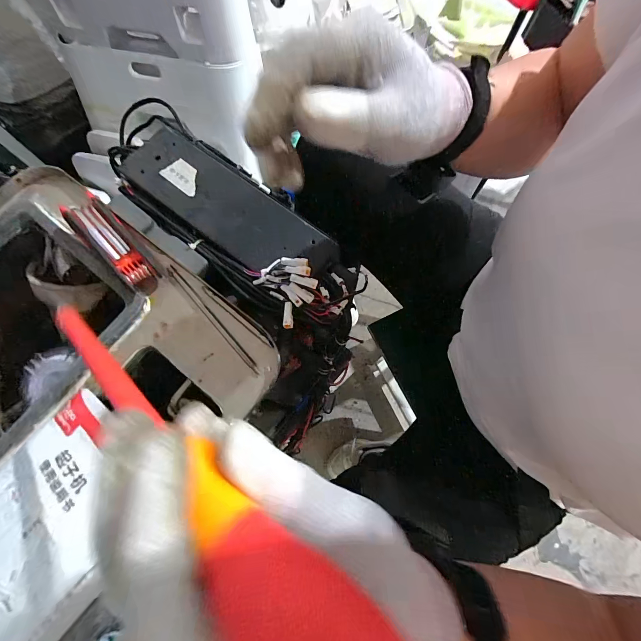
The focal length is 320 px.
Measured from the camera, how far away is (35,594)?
23.4 centimetres

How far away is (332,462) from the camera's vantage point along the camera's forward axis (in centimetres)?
78.9

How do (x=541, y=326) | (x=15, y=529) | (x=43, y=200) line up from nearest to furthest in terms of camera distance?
1. (x=541, y=326)
2. (x=15, y=529)
3. (x=43, y=200)

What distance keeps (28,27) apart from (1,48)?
8.8cm

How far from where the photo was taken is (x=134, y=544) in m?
0.079

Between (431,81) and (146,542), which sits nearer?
(146,542)

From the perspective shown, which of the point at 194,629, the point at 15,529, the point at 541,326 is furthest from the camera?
the point at 15,529

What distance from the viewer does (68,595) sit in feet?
0.777

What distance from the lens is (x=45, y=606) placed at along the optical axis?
23.2 cm

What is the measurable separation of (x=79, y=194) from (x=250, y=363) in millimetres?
288

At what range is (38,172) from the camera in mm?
363

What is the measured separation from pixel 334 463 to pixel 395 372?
0.351m

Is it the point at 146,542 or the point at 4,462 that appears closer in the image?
the point at 146,542

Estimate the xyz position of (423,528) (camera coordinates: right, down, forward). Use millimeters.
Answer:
(133, 269, 409)

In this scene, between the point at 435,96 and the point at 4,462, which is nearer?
the point at 435,96

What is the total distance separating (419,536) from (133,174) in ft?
1.832

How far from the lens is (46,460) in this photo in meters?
0.264

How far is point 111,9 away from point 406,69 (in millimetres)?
816

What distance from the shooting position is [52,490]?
25.3cm

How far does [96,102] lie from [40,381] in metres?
0.710

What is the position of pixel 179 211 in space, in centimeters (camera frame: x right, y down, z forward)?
(-15.7, -12.1, 35.1)

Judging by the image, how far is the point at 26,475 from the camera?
0.261m

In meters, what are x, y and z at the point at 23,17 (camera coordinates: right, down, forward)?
(-0.762, -0.777, 0.810)
